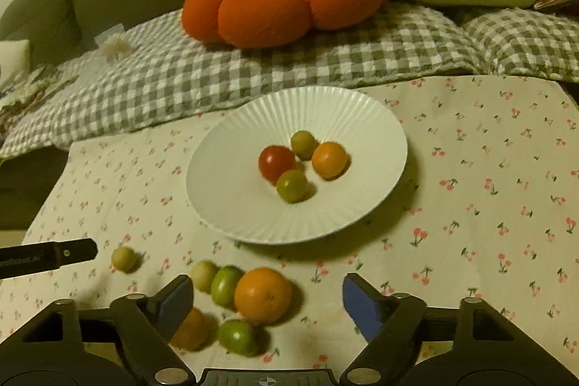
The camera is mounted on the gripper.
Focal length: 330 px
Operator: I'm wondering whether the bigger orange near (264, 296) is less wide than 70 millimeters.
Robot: Yes.
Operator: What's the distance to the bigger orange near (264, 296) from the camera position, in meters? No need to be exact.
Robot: Depth: 0.22 meters.
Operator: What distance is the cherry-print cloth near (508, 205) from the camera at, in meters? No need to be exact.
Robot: The depth is 0.23 meters.
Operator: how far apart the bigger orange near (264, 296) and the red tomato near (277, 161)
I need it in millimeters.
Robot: The distance is about 137 millimeters.
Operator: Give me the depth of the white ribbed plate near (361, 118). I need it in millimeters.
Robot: Approximately 320 millimeters.
